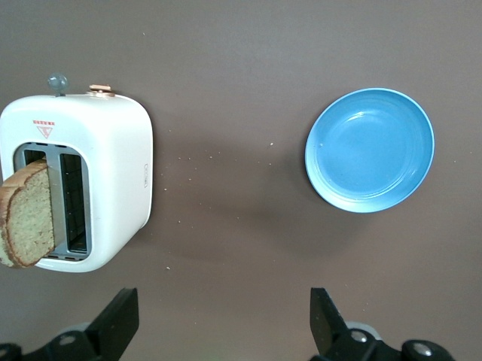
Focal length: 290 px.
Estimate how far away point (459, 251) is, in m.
0.524
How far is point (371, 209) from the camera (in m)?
0.480
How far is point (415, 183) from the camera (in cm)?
46.6
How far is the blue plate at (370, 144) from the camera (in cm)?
42.7
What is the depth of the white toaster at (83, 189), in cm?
35.6
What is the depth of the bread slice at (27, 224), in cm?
31.9
